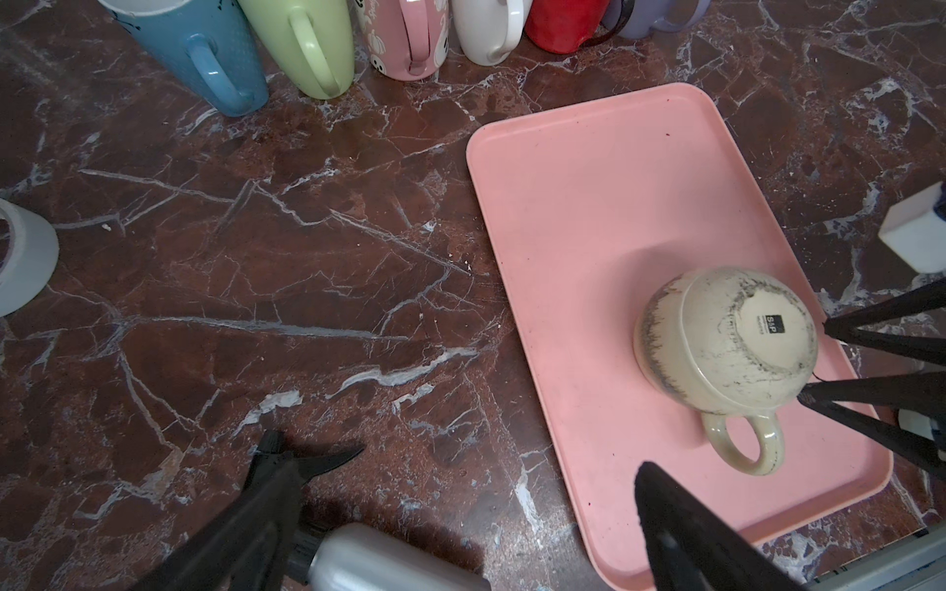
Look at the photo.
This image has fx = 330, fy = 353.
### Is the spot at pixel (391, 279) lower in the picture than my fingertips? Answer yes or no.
No.

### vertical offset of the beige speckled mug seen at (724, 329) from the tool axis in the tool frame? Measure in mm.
In the gripper frame, the vertical correction needed to align with the beige speckled mug seen at (724, 329) is 24 millimeters down.

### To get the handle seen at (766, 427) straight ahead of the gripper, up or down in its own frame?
To aim directly at the handle seen at (766, 427), the end effector must shift, in its own frame, down.

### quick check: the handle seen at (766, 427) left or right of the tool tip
For the handle seen at (766, 427), it's right.

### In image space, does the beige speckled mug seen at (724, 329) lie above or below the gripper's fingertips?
In the picture, the beige speckled mug seen at (724, 329) is above the gripper's fingertips.

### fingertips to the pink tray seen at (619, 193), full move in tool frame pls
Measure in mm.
Measured from the fingertips in gripper coordinates, the pink tray seen at (619, 193) lies 149 millimeters to the right, 25 millimeters up and 269 millimeters forward.

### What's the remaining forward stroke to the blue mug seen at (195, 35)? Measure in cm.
Something like 23.3 centimeters.

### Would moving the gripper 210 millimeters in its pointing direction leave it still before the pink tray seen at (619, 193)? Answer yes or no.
yes

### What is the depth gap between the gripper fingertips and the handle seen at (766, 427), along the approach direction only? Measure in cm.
I'd say 9.4 centimeters.

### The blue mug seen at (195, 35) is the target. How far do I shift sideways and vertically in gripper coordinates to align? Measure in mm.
The in-plane displacement from the gripper axis to the blue mug seen at (195, 35) amounts to 195 millimeters to the left and 137 millimeters up.

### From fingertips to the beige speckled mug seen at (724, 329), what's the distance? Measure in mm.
The beige speckled mug seen at (724, 329) is 198 millimeters away.

